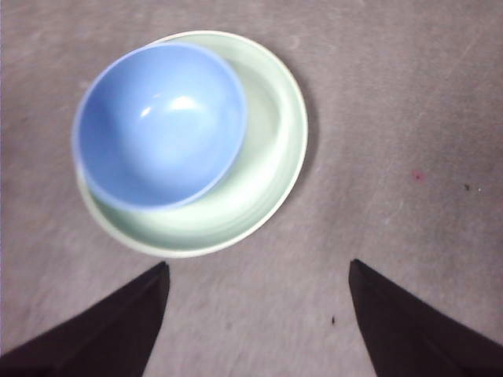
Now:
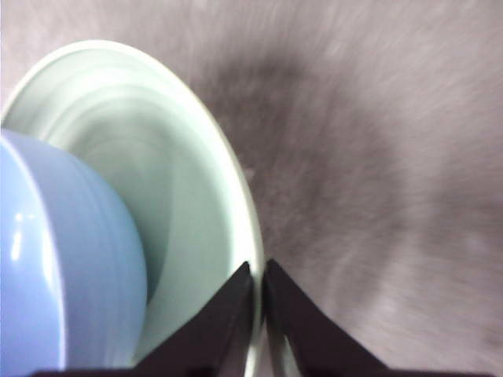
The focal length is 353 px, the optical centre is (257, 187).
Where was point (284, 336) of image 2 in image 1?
on the gripper
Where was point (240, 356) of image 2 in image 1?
on the gripper
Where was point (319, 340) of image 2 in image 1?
on the gripper
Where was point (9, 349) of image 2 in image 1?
out of view
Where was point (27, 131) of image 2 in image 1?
out of view
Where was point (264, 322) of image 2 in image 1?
on the gripper
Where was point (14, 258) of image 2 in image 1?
out of view
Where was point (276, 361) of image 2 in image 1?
on the gripper
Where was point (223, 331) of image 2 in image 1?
on the gripper
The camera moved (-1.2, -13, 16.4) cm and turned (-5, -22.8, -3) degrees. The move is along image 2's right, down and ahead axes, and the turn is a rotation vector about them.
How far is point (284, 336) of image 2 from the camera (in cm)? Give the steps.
Match in image 1: it moves with the camera, so can't triangulate
Depth ≈ 8.4 cm
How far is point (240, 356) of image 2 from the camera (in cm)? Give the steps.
Match in image 1: it moves with the camera, so can't triangulate
Depth ≈ 9.3 cm
